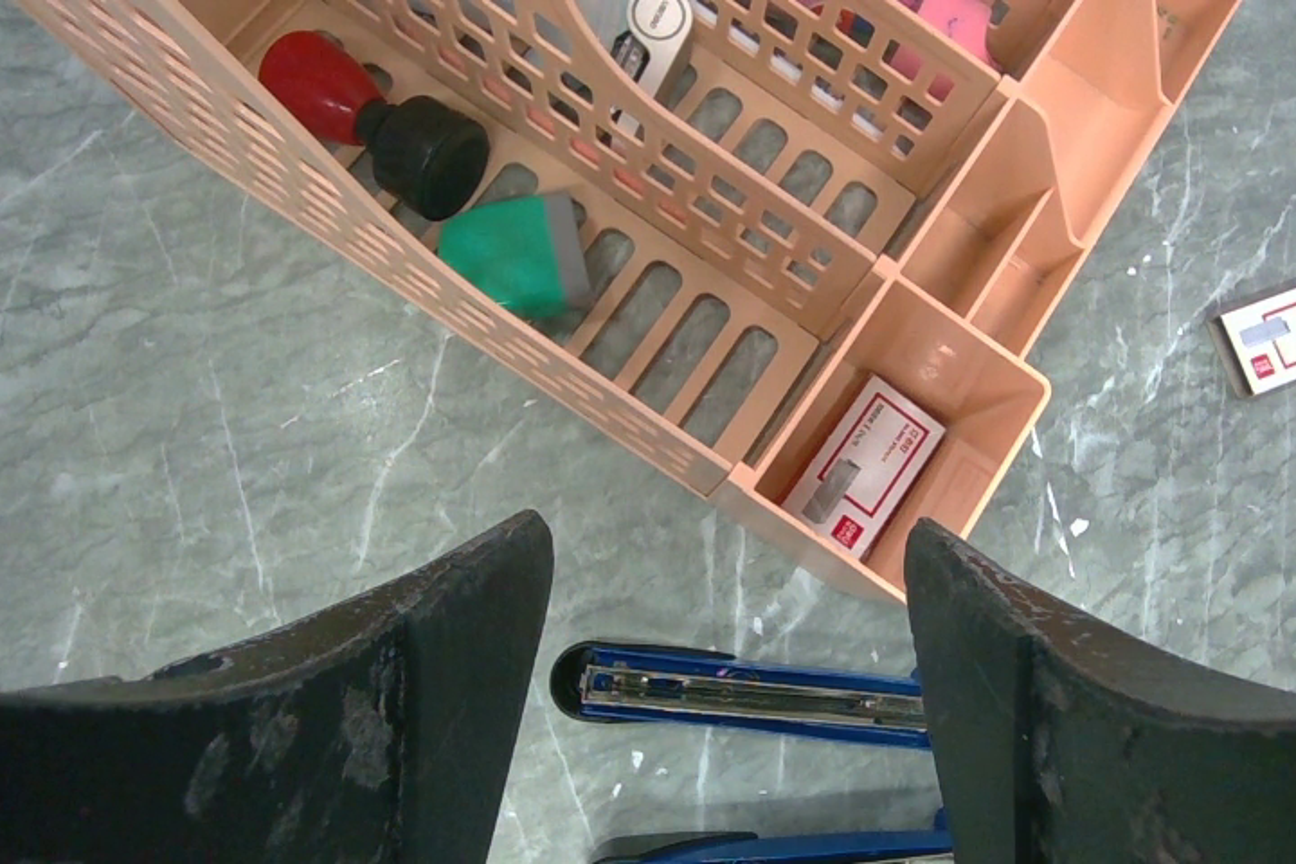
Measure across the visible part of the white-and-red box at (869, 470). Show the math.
Actual span ~ 3.8 cm
Edge pixels: (826, 440), (904, 495)
Span in the image = sqrt((904 - 826)**2 + (495 - 440)**2) = 95 px
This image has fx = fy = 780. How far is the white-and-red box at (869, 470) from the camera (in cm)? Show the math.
Distance = focal length * actual span / span in the image = 780 * 3.8 / 95 = 31.2 cm
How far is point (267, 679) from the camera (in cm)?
6.9
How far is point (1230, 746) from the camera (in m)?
0.047
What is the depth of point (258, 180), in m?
0.267
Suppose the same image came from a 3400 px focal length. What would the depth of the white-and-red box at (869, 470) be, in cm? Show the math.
Distance = focal length * actual span / span in the image = 3400 * 3.8 / 95 = 136.0 cm
